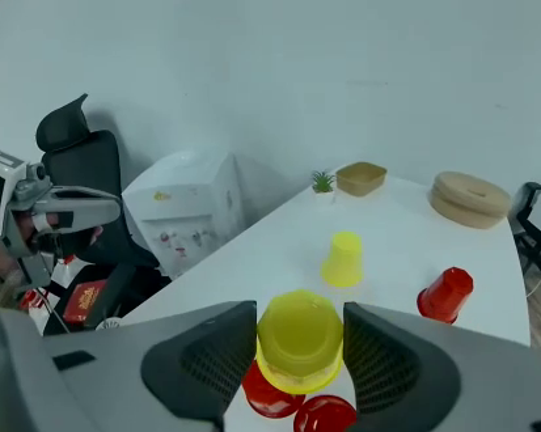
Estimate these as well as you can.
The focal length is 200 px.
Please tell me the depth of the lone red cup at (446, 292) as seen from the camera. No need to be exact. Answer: That's 20 cm.
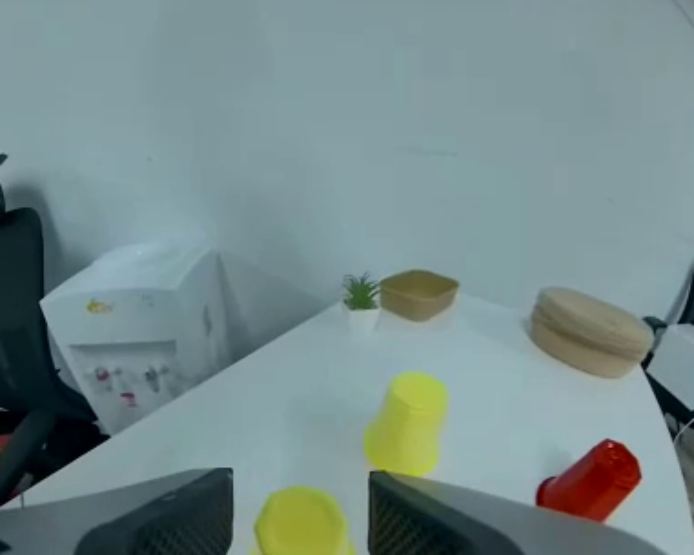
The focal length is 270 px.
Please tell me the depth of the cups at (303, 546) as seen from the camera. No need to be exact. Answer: That's 9 cm.
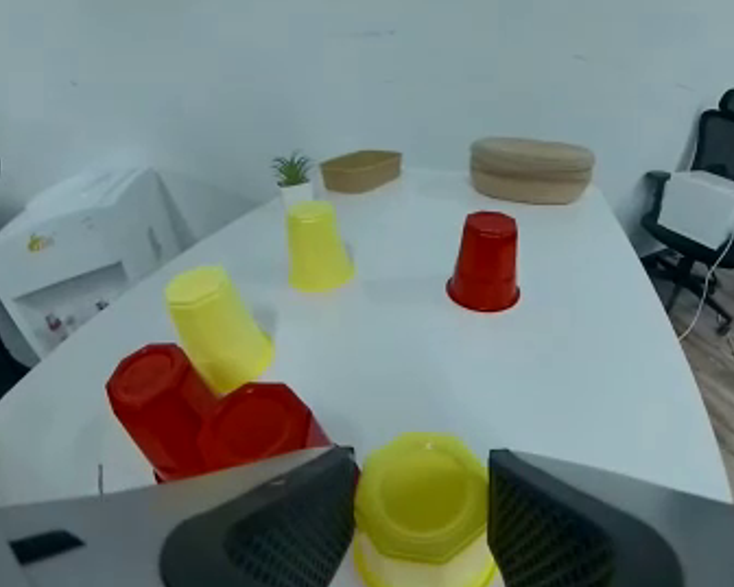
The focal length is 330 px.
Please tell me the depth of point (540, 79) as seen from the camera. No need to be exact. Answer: That's 84 cm.
